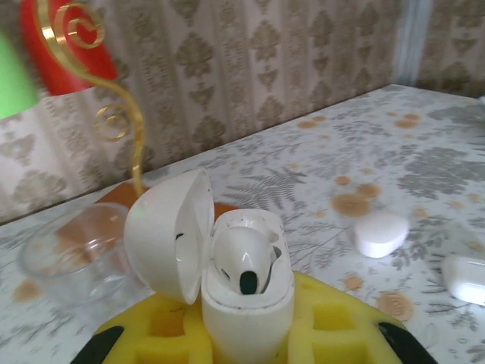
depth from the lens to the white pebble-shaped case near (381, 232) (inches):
11.4
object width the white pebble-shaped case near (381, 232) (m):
0.055
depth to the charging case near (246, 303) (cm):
5.6
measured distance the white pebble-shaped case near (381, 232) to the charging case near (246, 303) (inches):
10.6
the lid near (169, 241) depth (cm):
5.6
